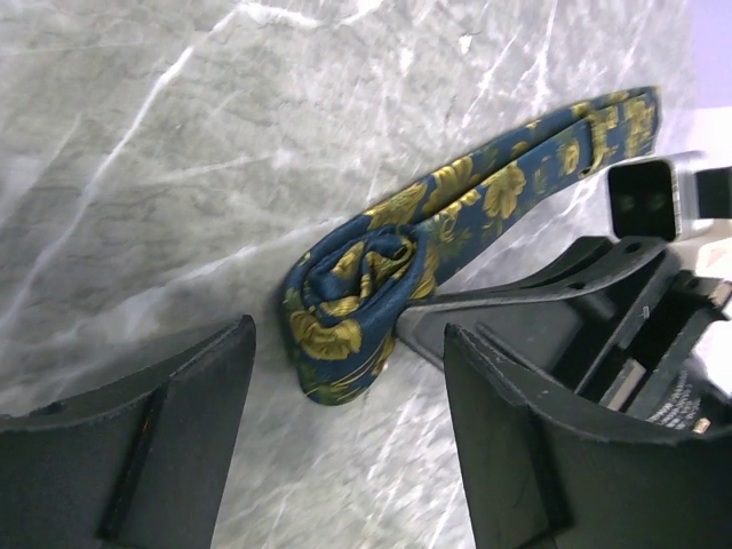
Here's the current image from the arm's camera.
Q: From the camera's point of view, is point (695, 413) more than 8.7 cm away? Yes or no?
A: yes
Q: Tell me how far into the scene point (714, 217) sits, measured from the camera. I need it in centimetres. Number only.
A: 21.3
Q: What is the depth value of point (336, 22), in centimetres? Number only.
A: 15.6
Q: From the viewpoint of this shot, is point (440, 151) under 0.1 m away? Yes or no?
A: no
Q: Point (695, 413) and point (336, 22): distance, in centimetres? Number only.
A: 21.9
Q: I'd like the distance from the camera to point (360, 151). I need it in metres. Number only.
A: 0.176
